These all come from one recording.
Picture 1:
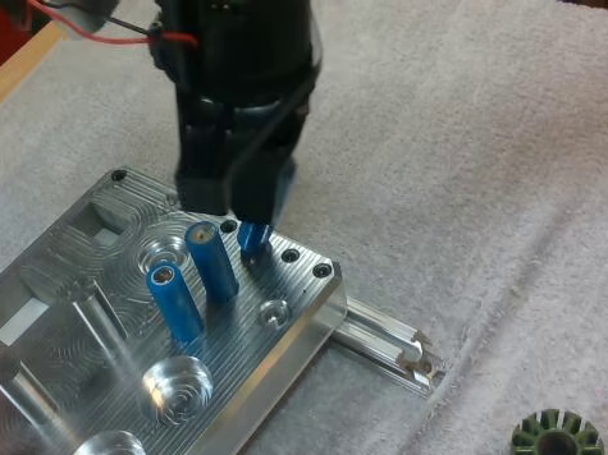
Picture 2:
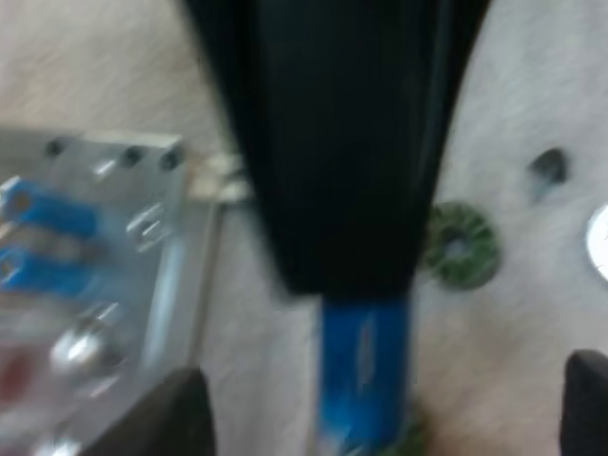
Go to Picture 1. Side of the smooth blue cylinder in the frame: left.
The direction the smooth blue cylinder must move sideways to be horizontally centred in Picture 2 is right.
